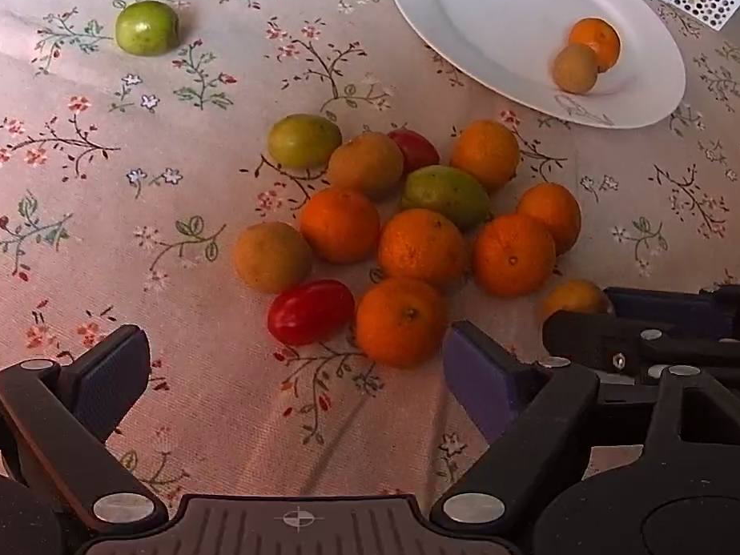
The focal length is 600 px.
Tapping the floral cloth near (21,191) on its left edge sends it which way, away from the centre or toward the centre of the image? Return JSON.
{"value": "toward the centre"}
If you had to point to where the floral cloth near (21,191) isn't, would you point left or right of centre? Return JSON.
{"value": "right"}
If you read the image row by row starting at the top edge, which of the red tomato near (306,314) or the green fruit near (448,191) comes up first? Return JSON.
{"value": "the green fruit"}
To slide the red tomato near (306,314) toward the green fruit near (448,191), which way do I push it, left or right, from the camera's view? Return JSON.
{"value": "right"}
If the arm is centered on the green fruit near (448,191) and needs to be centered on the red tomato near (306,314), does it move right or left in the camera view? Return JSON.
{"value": "left"}
